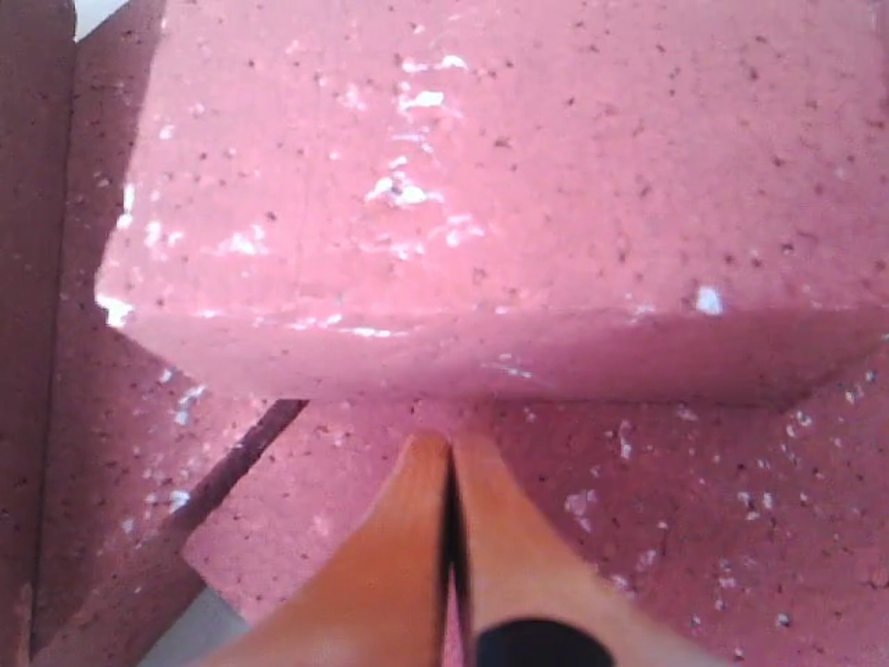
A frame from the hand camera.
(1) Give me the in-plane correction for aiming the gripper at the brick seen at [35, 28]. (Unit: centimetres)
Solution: left: 10.5 centimeters and up: 7.5 centimeters
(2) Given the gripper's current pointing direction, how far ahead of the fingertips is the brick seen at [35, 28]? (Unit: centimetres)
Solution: around 8.8 centimeters
